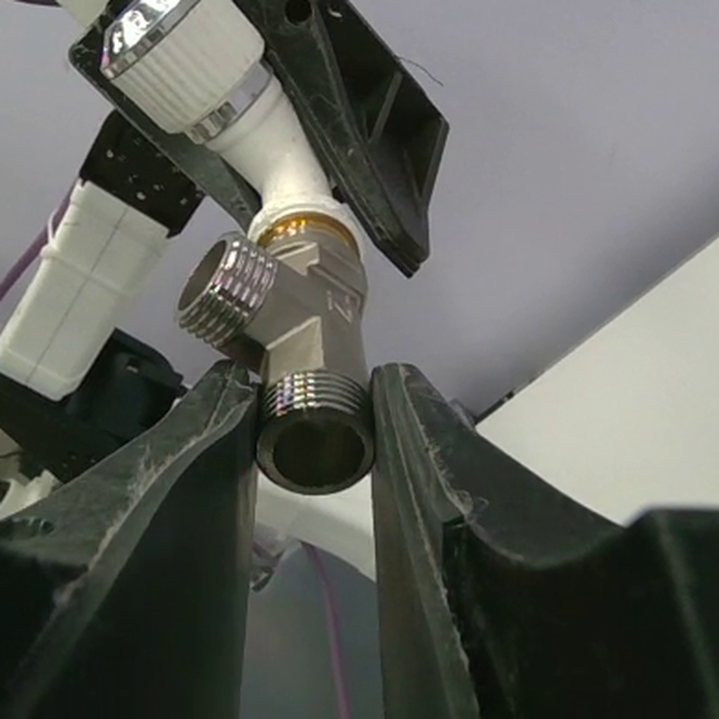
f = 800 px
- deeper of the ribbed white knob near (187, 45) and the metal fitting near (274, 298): the ribbed white knob
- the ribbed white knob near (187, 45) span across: 3.6 centimeters
